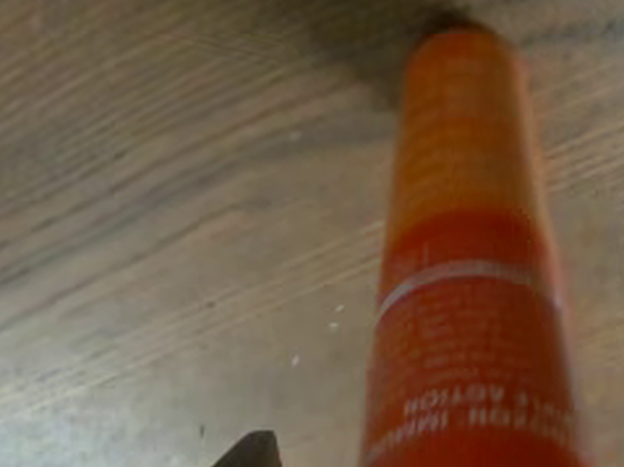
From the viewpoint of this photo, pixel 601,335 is 0.220 meters away.
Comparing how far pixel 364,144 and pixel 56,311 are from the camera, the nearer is pixel 364,144.
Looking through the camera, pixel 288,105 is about 0.194 meters away.
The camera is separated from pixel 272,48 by 0.187 meters.
